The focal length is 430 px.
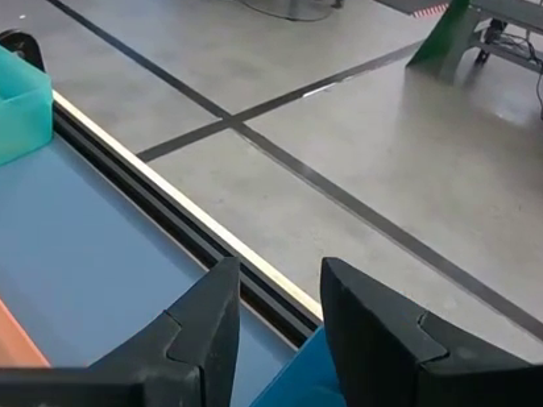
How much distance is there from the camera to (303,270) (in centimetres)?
144.4

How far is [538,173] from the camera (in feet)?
6.747

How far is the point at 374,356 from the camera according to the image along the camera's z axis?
2.99 inches

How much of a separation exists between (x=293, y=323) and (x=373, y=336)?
242 millimetres

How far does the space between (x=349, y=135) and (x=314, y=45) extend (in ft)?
3.165

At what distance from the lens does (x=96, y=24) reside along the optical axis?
8.388 feet

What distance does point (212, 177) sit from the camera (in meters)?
1.710

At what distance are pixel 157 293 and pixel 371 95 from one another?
2.250 meters

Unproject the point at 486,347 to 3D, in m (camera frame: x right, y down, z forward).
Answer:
(0.032, 0.022, 0.066)

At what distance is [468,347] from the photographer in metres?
0.065

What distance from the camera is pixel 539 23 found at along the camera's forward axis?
2.147 metres

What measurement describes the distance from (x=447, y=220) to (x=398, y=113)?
2.520 feet

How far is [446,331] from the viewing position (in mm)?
70

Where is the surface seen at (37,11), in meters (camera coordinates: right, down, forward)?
(-1.461, -1.202, 2.584)

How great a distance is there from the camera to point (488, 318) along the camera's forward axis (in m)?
1.415

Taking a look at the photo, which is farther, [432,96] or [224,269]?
[432,96]

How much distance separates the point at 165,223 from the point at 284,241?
116.5 centimetres

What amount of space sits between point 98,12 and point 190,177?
1687mm

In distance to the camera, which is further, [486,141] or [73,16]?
[73,16]

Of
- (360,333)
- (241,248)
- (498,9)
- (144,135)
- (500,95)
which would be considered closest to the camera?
(360,333)

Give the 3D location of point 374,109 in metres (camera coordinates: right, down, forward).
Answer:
(0.539, -0.491, 2.283)

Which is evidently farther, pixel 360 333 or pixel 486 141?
pixel 486 141

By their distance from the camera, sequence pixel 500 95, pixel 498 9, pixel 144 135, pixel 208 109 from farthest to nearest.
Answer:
pixel 500 95, pixel 498 9, pixel 208 109, pixel 144 135
